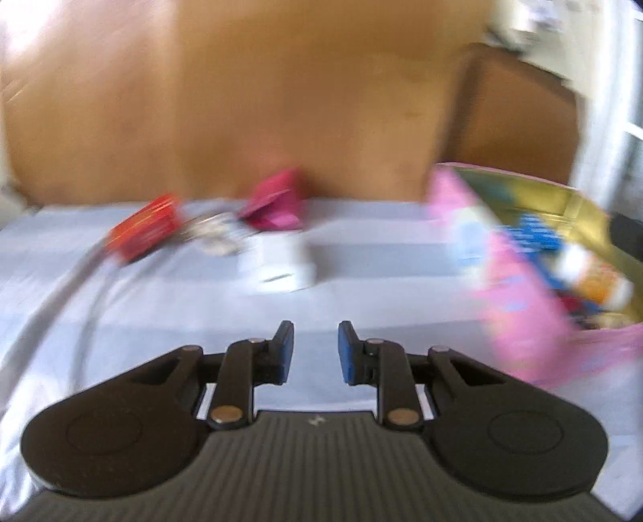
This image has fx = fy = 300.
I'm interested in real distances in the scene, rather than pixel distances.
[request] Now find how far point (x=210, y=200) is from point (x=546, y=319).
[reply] ~40.7 cm
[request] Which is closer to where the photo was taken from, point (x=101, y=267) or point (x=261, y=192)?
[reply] Point (x=101, y=267)
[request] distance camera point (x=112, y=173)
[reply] ~33.5 cm
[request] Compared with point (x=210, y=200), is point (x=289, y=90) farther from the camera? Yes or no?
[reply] No
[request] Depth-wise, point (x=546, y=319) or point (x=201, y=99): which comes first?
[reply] Point (x=546, y=319)
